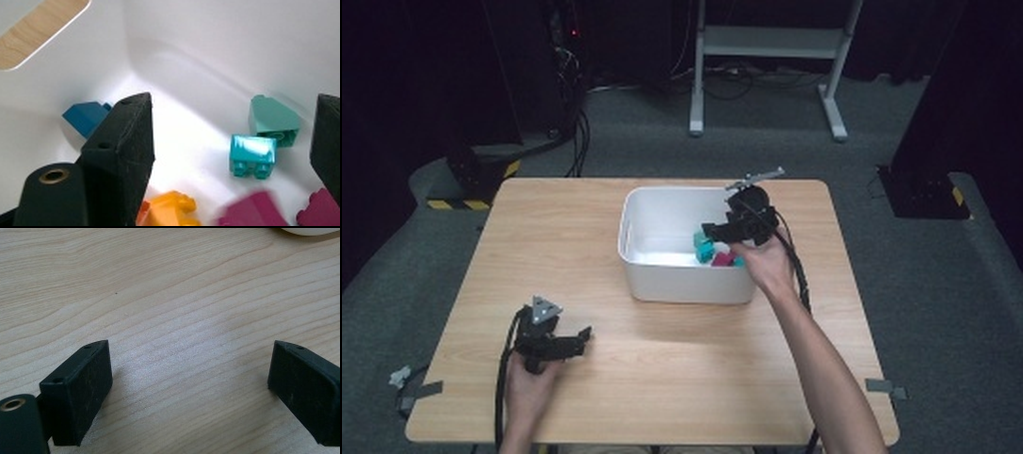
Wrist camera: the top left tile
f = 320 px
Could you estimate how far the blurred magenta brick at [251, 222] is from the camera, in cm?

19.6 centimeters

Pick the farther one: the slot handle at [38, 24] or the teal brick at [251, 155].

the slot handle

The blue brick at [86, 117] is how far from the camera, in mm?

249 millimeters

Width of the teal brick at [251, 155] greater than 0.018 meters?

yes

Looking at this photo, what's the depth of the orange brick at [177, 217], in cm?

20.7 centimeters

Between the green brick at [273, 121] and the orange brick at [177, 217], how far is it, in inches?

3.7 inches

